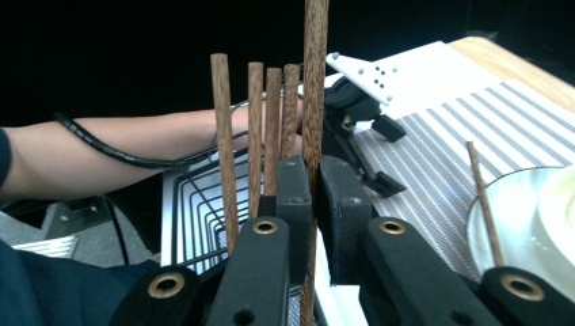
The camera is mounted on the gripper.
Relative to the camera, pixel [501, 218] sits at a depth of 28.1 cm.
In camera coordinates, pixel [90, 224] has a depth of 129.8 cm.
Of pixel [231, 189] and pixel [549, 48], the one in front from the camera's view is pixel [231, 189].
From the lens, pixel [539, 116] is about 36.5 cm away.
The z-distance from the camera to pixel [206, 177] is 40.7 cm.
